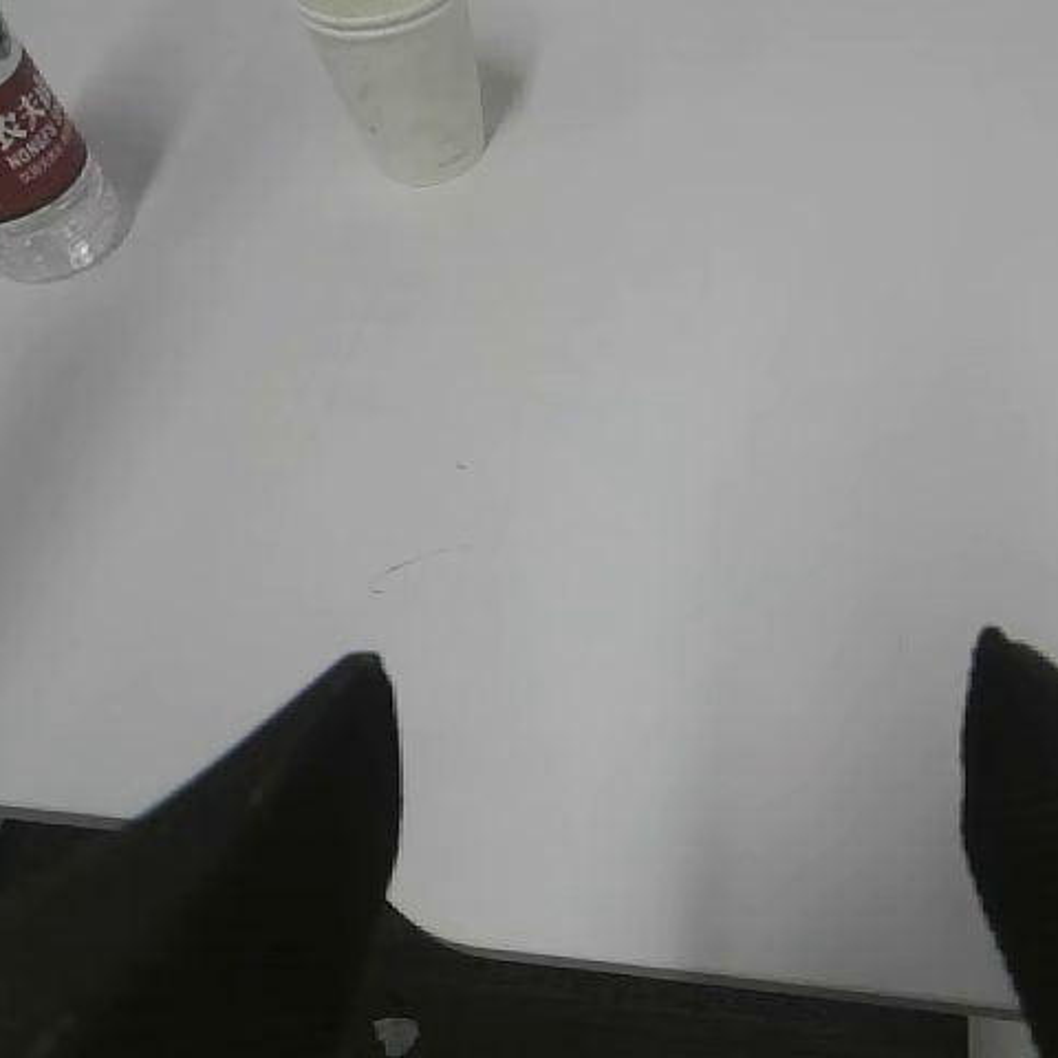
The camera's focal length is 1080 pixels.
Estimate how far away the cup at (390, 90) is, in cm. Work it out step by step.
Real size: about 6.0 cm
Opposite edges: (340, 95), (480, 82)
Size in pixels = sqrt((480 - 340)^2 + (95 - 82)^2) = 141 px
Distance = focal length * real size / size in pixels = 1080 * 6.0 / 141 = 46.0 cm
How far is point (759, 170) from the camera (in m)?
0.499
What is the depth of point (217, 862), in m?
0.075
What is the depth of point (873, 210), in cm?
48.0
